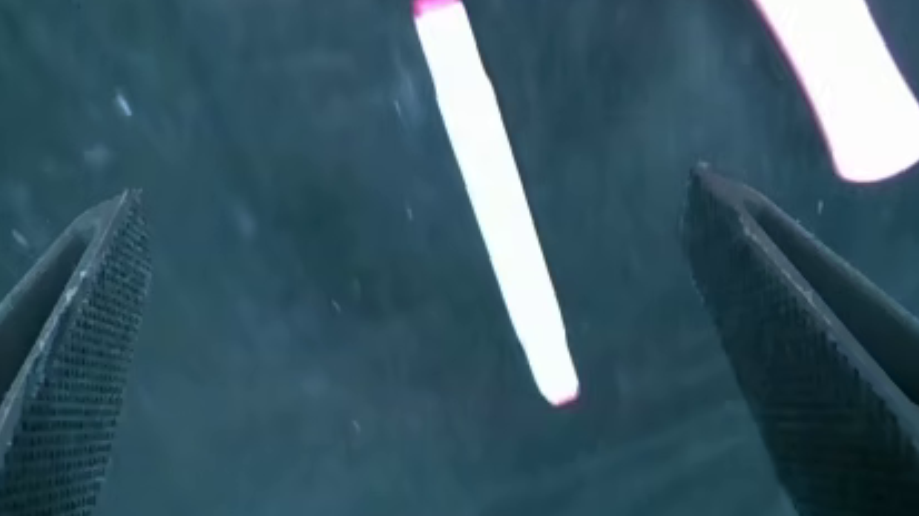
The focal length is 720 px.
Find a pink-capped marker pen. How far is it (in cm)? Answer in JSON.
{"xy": [492, 185], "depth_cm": 22.3}
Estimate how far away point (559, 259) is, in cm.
24.6
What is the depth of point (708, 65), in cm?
23.0
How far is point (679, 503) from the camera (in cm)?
31.0
